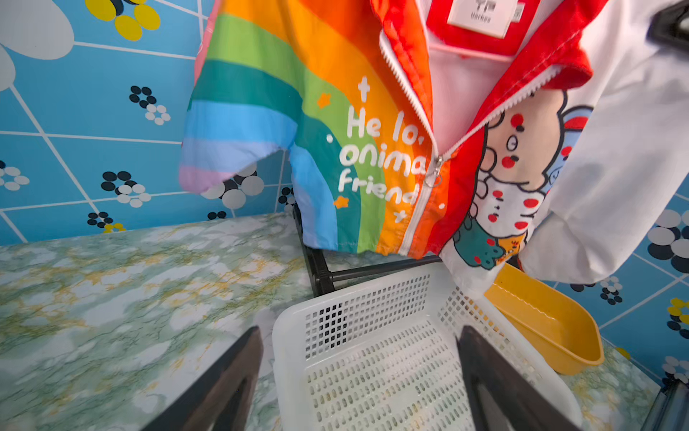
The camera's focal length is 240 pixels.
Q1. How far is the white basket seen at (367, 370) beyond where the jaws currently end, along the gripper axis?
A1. About 6.9 inches.

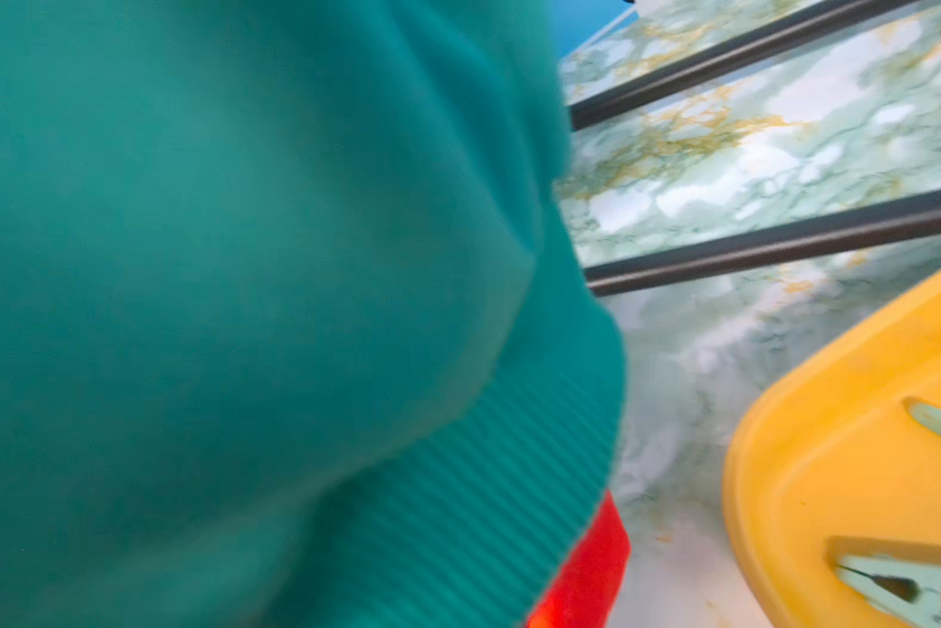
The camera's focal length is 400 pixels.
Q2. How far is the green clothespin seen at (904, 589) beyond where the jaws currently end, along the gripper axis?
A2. About 1.3 inches.

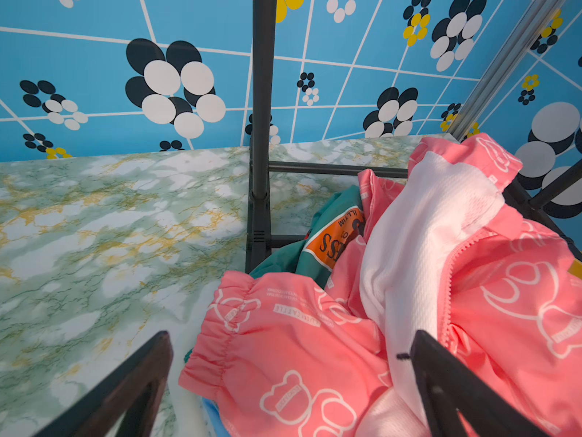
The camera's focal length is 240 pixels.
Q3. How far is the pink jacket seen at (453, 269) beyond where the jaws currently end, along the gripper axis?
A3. About 3.2 inches.

